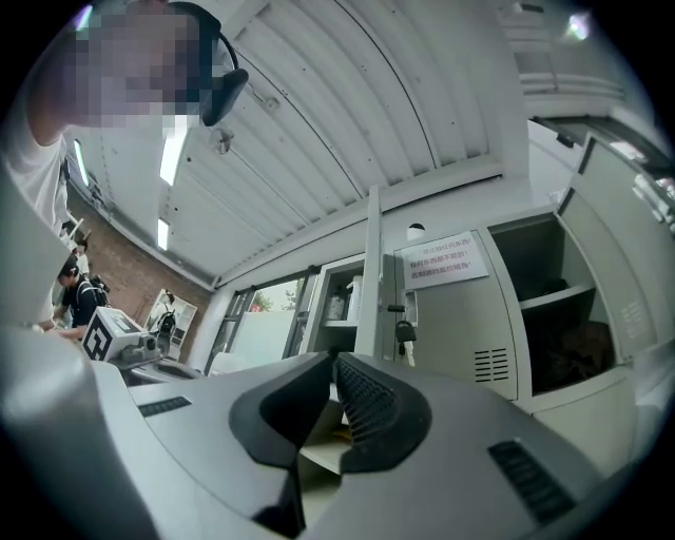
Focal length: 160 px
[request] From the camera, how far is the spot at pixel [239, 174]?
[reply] 1366 millimetres
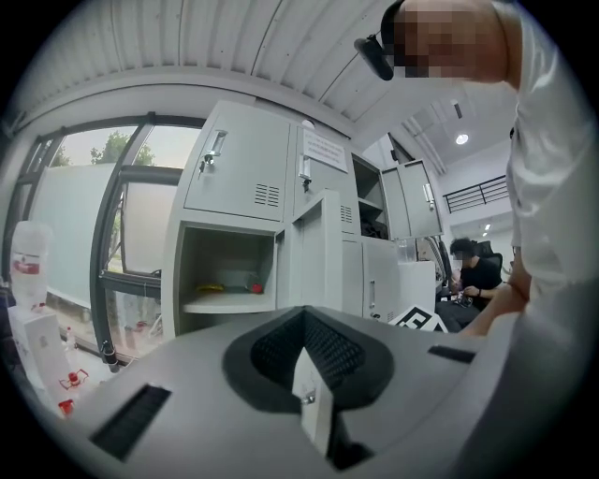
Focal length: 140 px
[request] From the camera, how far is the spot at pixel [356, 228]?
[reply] 517 millimetres
